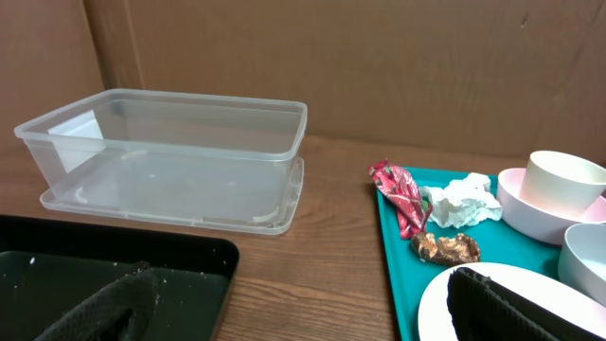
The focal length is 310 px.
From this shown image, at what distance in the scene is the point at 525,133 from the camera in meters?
0.559

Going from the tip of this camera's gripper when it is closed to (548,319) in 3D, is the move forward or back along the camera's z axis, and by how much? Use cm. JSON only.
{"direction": "back", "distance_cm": 3.3}

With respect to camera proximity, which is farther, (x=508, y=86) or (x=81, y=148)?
(x=508, y=86)

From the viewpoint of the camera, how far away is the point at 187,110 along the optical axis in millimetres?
464

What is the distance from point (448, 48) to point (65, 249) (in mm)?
594

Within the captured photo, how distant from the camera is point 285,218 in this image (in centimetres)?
38.3

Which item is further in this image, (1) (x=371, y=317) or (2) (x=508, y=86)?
(2) (x=508, y=86)

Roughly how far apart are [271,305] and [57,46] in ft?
2.088

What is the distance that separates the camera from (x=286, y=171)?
325 millimetres

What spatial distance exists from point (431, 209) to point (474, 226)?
64mm

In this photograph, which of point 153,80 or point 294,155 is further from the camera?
point 153,80

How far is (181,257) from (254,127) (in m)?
0.227

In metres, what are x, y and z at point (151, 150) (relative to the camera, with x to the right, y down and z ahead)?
(-0.158, -0.022, 0.318)

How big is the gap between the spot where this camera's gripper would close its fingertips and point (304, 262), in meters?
0.240

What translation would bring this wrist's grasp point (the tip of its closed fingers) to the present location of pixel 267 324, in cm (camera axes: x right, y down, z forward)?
(-3.0, 9.8, 16.8)

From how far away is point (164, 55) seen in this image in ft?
2.015

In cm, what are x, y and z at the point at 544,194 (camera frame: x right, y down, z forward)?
(27.5, 2.7, 34.8)

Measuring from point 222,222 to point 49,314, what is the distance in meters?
0.171

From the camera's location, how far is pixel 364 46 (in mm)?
529

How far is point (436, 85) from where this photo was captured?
1.772 ft

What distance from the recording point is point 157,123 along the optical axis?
1.584 ft

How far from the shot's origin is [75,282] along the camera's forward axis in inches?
11.25

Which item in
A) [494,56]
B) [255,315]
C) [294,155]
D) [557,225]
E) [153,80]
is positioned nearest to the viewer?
[255,315]

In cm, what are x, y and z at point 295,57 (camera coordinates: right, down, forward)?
(-1.5, -20.7, 55.7)

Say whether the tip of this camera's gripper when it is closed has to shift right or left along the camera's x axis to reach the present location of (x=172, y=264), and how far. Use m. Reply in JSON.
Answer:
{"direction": "left", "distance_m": 0.129}

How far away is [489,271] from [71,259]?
415 millimetres

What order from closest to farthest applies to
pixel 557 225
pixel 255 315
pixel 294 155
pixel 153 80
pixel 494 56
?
pixel 255 315 → pixel 294 155 → pixel 557 225 → pixel 494 56 → pixel 153 80
